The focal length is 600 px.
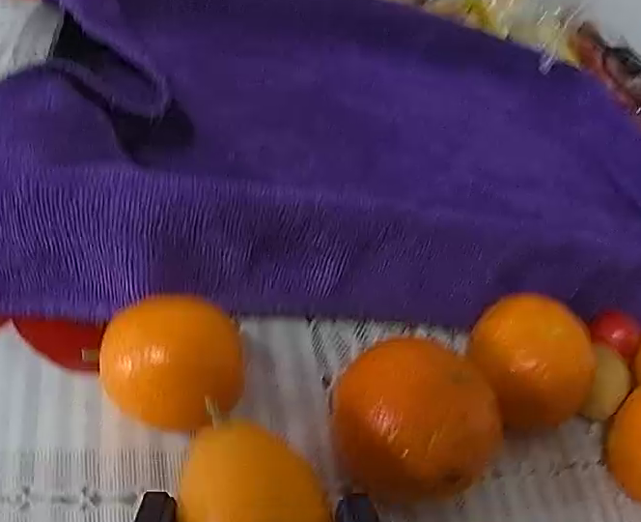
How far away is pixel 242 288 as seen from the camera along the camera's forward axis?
0.519 feet

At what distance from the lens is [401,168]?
24.6cm

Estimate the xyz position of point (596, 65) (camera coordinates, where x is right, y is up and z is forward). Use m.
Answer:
(0.220, 0.162, 0.420)

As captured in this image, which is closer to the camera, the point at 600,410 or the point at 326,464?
the point at 326,464

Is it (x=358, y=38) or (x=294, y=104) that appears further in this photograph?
(x=358, y=38)

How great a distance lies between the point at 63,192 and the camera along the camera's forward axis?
0.430ft

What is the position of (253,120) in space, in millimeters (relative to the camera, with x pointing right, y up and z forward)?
(-27, 58, 240)

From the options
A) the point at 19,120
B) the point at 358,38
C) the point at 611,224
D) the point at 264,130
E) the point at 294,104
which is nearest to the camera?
the point at 19,120

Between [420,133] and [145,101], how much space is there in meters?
0.138

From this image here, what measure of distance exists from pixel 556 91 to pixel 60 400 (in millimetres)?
354

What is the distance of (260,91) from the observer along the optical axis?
0.856 ft

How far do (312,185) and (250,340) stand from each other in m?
0.075

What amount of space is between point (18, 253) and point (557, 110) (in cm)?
33.9

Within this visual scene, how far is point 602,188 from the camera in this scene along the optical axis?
31.7 centimetres

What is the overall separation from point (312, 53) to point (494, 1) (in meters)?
0.154

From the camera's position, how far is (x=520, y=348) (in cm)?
15.8

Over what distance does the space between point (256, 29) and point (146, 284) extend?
202mm

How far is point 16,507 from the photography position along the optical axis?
0.108 m

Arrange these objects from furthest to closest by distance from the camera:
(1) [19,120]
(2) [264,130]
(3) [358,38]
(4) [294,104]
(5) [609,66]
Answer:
(5) [609,66], (3) [358,38], (4) [294,104], (2) [264,130], (1) [19,120]

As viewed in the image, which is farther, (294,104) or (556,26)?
(556,26)

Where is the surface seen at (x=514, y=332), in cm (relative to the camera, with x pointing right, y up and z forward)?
(5.5, -1.9, 16.1)

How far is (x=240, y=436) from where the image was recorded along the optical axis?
11.2 cm

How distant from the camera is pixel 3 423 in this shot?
0.121m
